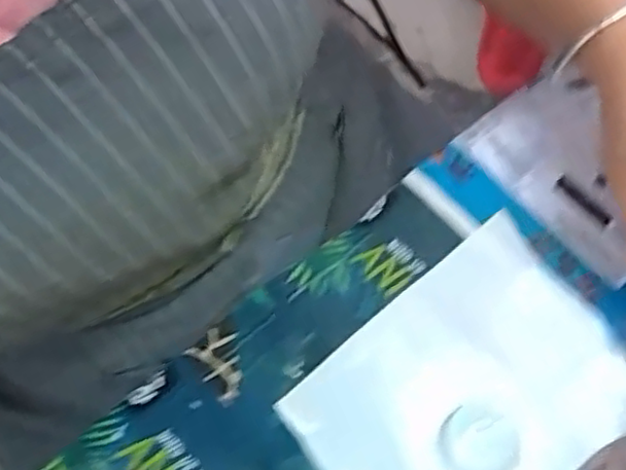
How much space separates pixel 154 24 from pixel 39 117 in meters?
0.05

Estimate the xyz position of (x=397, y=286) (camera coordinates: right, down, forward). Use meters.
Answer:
(0.042, 0.025, 0.335)

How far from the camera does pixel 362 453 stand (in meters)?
0.30

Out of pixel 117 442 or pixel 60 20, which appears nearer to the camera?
pixel 60 20

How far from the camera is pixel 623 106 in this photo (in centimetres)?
30.3

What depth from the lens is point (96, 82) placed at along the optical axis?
228 mm

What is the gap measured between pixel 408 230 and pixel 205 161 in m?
0.12

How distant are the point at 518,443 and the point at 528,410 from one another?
16 millimetres

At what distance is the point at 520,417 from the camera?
0.983 feet

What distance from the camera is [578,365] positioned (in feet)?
1.02

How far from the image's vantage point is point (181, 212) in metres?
0.27

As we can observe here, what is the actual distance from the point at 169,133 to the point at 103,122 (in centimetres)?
2.4

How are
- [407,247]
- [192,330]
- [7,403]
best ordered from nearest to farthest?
1. [407,247]
2. [192,330]
3. [7,403]

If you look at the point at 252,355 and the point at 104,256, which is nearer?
the point at 104,256

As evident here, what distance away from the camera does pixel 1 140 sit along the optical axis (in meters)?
0.22

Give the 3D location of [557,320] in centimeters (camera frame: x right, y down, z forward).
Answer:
(11.5, 4.0, 32.0)

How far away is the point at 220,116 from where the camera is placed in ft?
0.84

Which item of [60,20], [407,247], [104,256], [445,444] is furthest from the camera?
[407,247]

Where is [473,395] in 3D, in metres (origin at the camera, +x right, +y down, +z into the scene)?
(0.072, 0.072, 0.307)

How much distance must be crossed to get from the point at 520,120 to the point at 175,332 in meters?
0.22

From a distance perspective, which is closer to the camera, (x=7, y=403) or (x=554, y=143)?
(x=554, y=143)

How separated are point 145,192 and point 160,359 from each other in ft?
0.52

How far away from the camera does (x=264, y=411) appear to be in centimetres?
31.0
